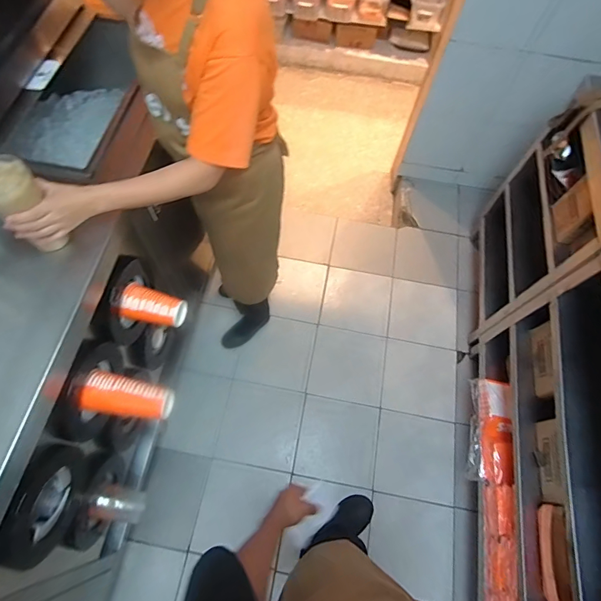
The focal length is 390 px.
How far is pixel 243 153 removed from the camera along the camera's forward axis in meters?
0.74

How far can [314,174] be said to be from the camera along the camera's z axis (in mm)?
2140

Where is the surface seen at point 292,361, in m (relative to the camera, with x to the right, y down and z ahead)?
(-0.032, 0.244, 1.560)

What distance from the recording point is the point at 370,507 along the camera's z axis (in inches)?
52.37

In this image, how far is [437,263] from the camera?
1783 mm

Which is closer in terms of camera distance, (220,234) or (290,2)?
(220,234)

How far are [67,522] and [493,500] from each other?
115.2 centimetres

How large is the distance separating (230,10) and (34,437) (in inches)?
29.59

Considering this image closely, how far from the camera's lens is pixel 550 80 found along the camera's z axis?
1.52 metres

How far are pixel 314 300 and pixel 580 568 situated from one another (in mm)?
1153

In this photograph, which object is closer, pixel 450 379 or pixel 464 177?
pixel 450 379

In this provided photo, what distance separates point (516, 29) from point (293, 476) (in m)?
1.88

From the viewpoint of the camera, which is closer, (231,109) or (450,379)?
(231,109)

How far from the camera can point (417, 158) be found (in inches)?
78.79

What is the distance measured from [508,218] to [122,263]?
1.33 m

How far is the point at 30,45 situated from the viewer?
909mm

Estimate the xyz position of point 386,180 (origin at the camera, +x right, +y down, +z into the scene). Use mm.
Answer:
(483, -675, 2195)

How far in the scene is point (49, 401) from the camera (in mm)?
660

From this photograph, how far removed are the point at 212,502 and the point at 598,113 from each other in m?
1.71

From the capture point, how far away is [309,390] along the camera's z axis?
5.026 ft

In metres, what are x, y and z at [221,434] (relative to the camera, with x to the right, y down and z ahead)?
(-0.292, 0.494, 1.438)

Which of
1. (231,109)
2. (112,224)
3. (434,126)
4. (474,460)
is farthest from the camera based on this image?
(434,126)

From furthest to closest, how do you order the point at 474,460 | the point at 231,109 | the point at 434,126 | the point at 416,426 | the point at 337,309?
1. the point at 434,126
2. the point at 337,309
3. the point at 416,426
4. the point at 474,460
5. the point at 231,109
